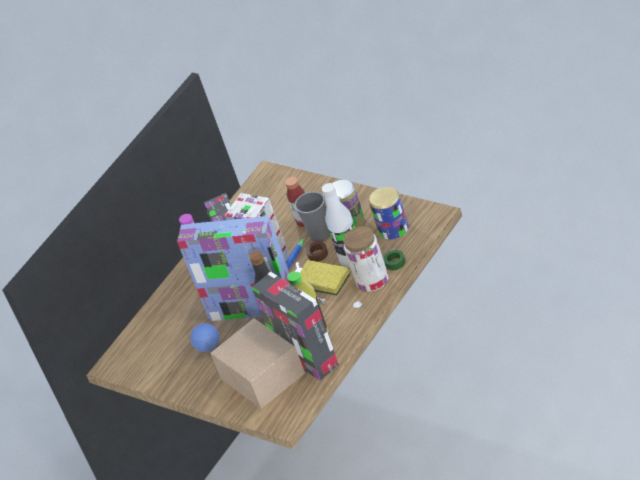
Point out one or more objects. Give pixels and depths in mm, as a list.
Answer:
- cup (313, 215): 5002 mm
- box (229, 263): 4826 mm

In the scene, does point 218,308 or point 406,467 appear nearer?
point 218,308

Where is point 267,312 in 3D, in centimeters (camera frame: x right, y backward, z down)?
(-11.7, -472.3, 16.1)

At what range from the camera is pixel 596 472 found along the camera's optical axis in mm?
5355

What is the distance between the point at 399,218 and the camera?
4.980m

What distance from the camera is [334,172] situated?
6444 millimetres

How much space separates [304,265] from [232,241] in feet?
0.907

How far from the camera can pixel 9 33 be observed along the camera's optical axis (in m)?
7.413

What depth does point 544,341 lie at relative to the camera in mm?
5724

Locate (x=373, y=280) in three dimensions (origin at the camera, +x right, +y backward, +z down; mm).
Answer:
(123, -4877, 93)

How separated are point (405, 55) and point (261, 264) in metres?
2.156

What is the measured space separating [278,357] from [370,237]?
35.9 centimetres

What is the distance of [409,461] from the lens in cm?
553.6

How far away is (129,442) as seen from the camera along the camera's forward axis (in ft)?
17.557

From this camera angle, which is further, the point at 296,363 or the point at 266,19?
the point at 266,19

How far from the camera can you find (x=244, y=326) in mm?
4796

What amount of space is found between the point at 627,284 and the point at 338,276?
1176 mm

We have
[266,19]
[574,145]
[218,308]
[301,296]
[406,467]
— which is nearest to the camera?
[301,296]
